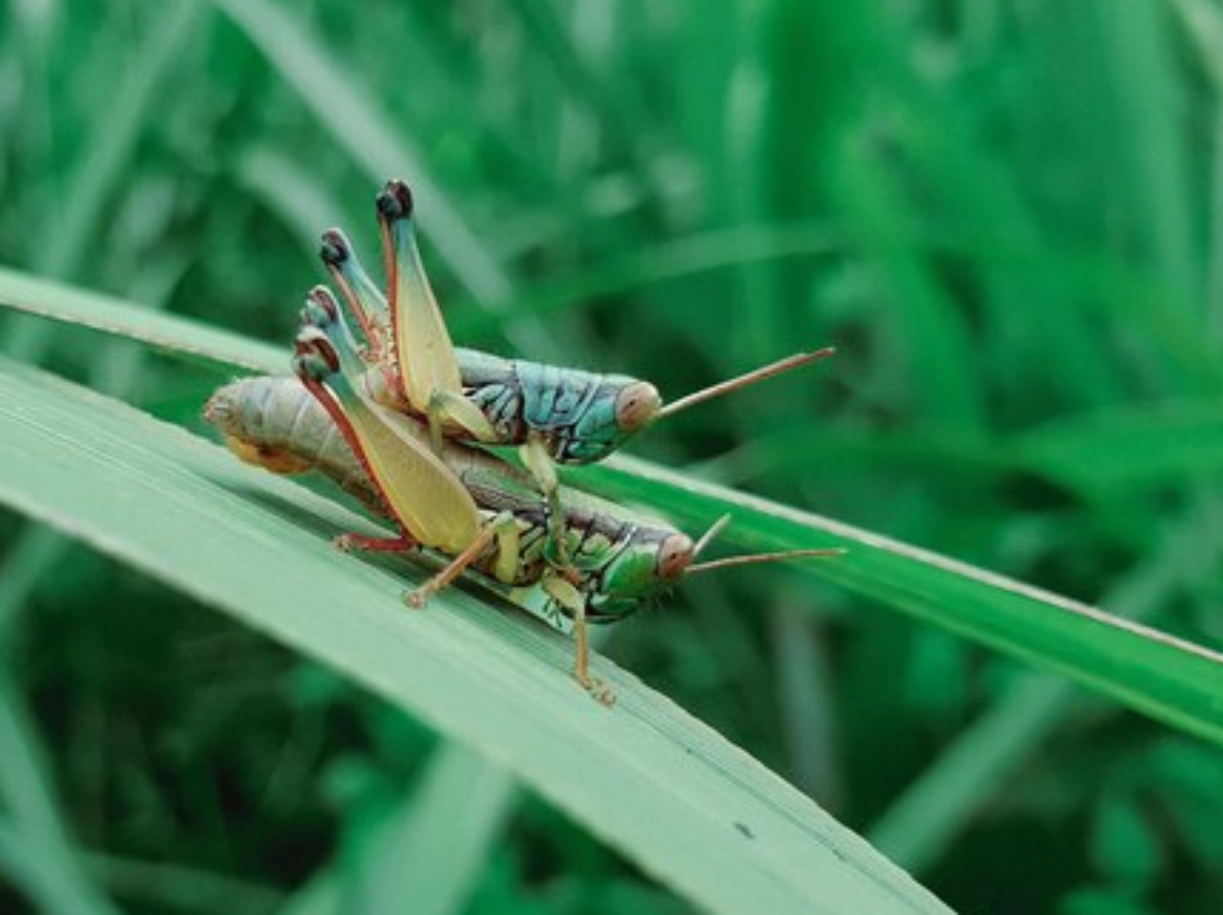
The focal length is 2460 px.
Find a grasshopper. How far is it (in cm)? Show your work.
Position in the image: (457, 494)
Opposite edges: (229, 386), (839, 551)
Apparent span = √((839 − 229)² + (551 − 386)²) = 632 px
Actual span ≈ 3.5 cm
Distance = focal length × actual span / apparent span = 2460 × 3.5 / 632 = 13.6 cm
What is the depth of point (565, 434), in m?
0.137
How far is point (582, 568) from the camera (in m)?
0.142
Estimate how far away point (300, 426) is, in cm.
13.3
